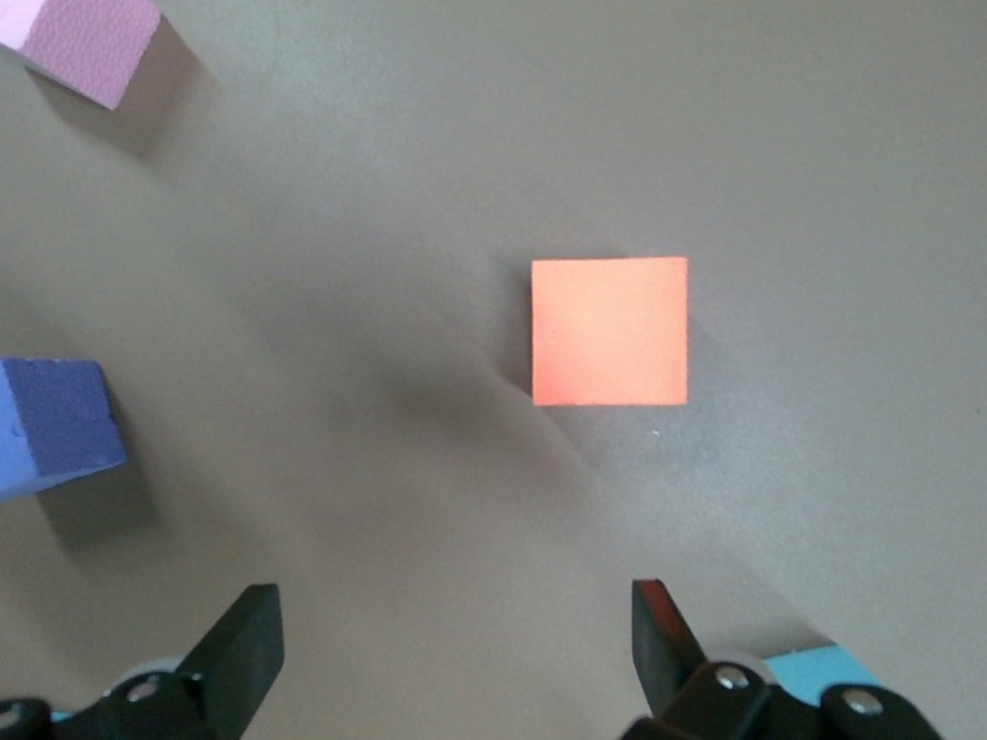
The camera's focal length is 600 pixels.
Query: The pink block at <87, 45> within 30 inches of the fingers' ends? (Y/N)
Result: Y
Query: left or right of the gripper, the orange block at <611, 316>? Tell me briefly.
Result: My answer: right.
Query: How much farther forward along the gripper's pointing direction is the orange block at <611, 316> than the fingertips? A rough figure will do. Tell me briefly.
Result: Something like 3 inches.
